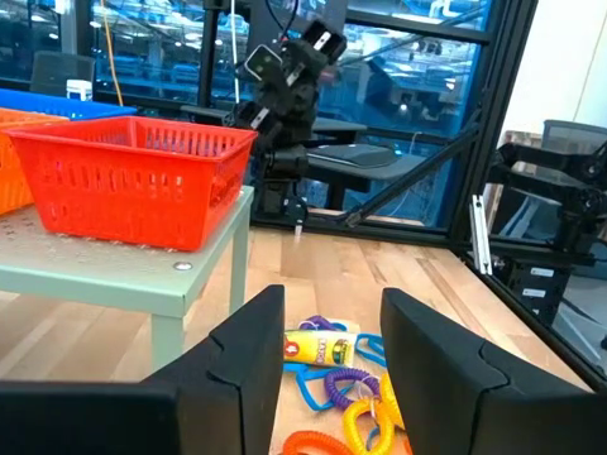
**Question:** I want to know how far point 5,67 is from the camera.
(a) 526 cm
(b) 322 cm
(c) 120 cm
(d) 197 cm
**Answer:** d

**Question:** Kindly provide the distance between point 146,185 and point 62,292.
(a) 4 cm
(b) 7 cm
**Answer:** b

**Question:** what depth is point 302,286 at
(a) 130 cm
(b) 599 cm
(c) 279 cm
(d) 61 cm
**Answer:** d

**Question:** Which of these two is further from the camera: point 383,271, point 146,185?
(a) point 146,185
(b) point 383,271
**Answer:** b

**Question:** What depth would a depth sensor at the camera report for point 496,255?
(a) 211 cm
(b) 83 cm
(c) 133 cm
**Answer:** b

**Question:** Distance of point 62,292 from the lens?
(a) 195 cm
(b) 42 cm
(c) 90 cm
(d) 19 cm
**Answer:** d

